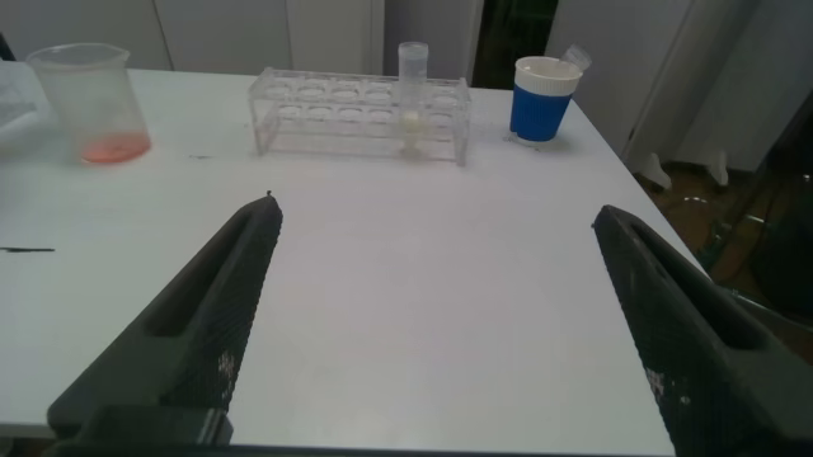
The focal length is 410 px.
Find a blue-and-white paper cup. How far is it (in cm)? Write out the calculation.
Location: (546, 76)
Opposite edges: (542, 141), (550, 58)
Size in pixels = √((550 − 542)² + (141 − 58)²) = 83 px
True size ≈ 10.1 cm
Distance = focal length × true size / size in pixels = 410 × 10.1 / 83 = 49.9 cm
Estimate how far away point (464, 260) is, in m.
0.357
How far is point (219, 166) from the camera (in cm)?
44.8
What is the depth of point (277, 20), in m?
1.254
